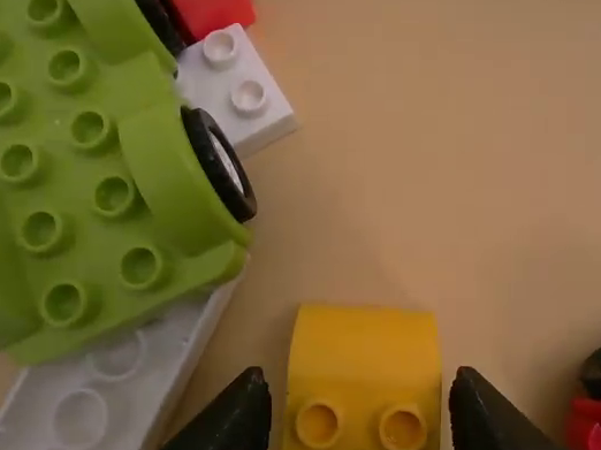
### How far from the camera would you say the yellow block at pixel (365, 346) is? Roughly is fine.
9 cm

